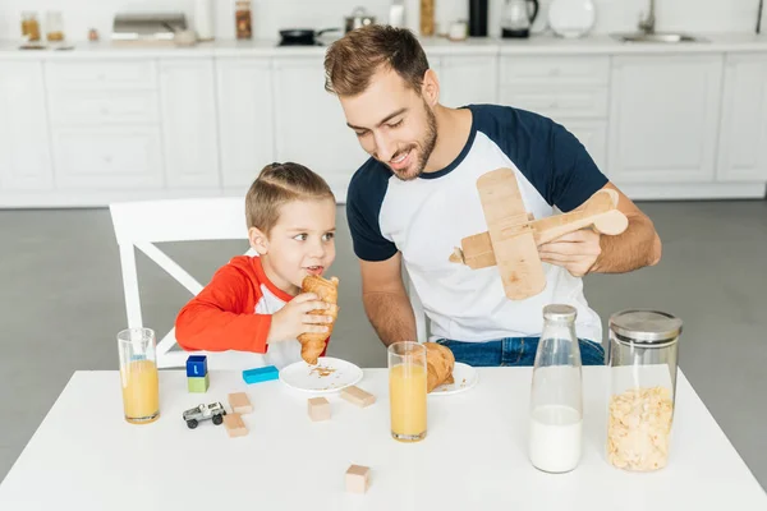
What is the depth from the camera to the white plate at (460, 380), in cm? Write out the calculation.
Edges: (429, 394), (476, 368)
Real span parallel to the image plane ≈ 8.6 cm
Span in the image = sqrt((476 - 429)^2 + (394 - 368)^2) = 54 px
Focal length ≈ 960 px
Distance = focal length * real span / span in the image = 960 * 8.6 / 54 = 152.9 cm
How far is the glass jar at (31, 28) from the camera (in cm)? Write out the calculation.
Edges: (28, 12), (32, 42)
Real span parallel to the image plane ≈ 16.0 cm
Span in the image = sqrt((32 - 28)^2 + (42 - 12)^2) = 30 px
Distance = focal length * real span / span in the image = 960 * 16.0 / 30 = 512.0 cm
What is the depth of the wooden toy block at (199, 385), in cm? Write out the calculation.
Edges: (187, 383), (209, 383)
Real span parallel to the image plane ≈ 3.5 cm
Span in the image = 209 - 187 = 22 px
Distance = focal length * real span / span in the image = 960 * 3.5 / 22 = 152.7 cm
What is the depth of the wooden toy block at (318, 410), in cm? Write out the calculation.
Edges: (319, 397), (319, 421)
Real span parallel to the image plane ≈ 3.6 cm
Span in the image = 421 - 397 = 24 px
Distance = focal length * real span / span in the image = 960 * 3.6 / 24 = 144.0 cm
